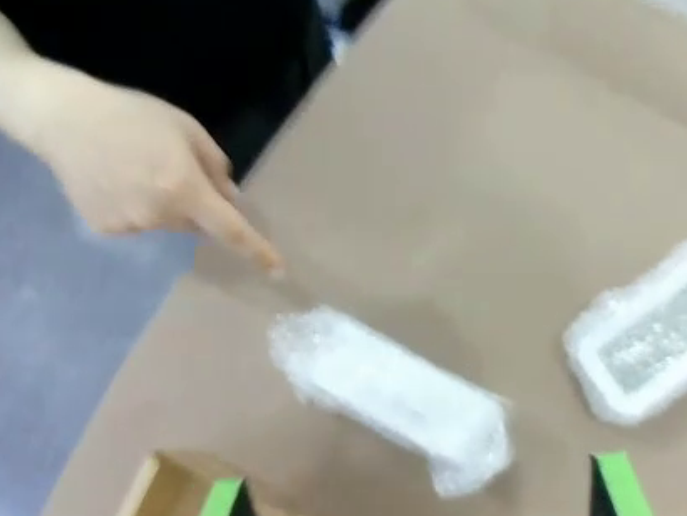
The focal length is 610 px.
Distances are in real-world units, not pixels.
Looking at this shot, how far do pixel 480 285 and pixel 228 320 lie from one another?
214mm

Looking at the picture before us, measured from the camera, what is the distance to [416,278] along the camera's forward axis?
0.50 meters

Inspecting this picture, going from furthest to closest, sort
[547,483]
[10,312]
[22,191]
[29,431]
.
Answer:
[22,191]
[10,312]
[29,431]
[547,483]

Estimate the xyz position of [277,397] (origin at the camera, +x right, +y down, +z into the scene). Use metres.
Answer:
(-0.055, 0.113, 0.486)

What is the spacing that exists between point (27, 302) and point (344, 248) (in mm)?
1472

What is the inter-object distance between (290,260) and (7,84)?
0.28m

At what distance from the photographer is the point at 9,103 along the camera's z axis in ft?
1.11

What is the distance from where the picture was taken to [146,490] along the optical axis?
39.0 cm

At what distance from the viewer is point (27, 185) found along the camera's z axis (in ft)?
5.83

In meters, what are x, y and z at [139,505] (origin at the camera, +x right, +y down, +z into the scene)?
(-0.148, 0.170, 0.390)

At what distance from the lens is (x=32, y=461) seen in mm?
1475

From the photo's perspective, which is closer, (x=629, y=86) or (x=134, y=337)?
(x=629, y=86)

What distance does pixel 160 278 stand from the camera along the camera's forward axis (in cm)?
157.7

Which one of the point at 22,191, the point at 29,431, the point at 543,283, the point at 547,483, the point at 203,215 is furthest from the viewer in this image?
the point at 22,191

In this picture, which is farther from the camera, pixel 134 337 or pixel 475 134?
pixel 134 337

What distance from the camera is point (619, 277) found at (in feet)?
1.53

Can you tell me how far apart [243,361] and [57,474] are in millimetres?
1269

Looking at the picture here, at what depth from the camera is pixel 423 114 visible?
0.55 metres

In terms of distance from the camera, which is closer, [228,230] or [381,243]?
[228,230]

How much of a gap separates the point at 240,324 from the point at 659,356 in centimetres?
33.5

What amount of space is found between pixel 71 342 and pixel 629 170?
150.4 centimetres

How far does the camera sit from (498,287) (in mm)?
481

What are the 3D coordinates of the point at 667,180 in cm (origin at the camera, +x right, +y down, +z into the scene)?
(28.4, -7.4, 48.4)
